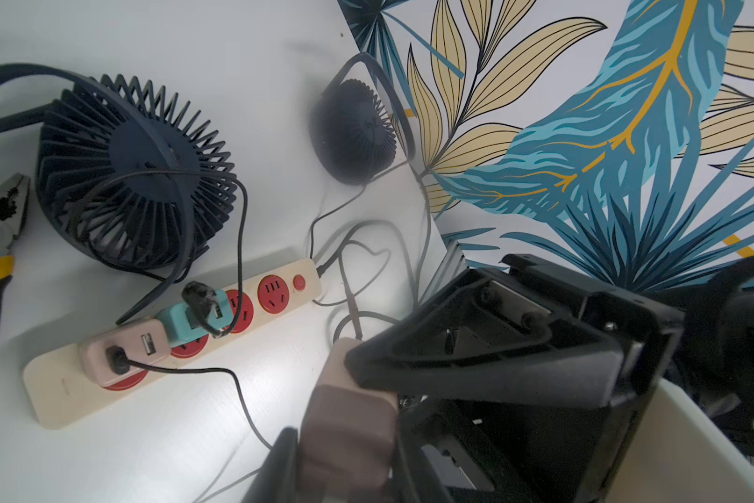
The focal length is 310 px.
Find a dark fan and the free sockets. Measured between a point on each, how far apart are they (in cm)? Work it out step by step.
Dark fan: pixel (128, 166), depth: about 21.6 cm
Free sockets: pixel (274, 292), depth: about 32.0 cm
Difference across the image: about 12.0 cm
Depth difference = 32.0 - 21.6 = 10.4 cm
Total distance = sqrt(difference across the image^2 + depth difference^2) = sqrt(12.0^2 + 10.4^2) = 15.9 cm
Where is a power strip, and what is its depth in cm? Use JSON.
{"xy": [56, 397], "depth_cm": 19.4}
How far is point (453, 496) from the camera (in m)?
0.113
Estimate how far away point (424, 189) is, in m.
0.687
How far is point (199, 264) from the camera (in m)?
0.302
